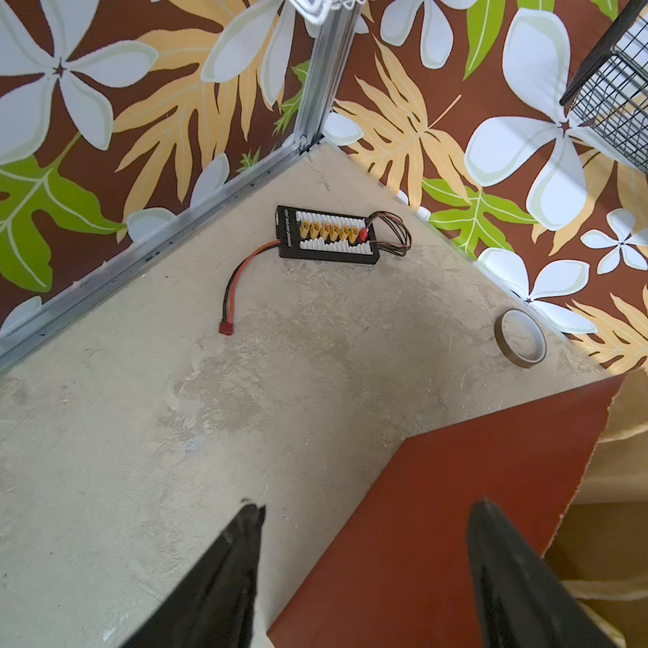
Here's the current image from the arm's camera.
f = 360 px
| the black connector board at [307, 235] maximum length | 13.4 centimeters |
| width of the black connector board at [307, 235] in scene | 6.9 centimeters |
| farther from viewpoint the black connector board at [307, 235] vs the tape roll | the tape roll |
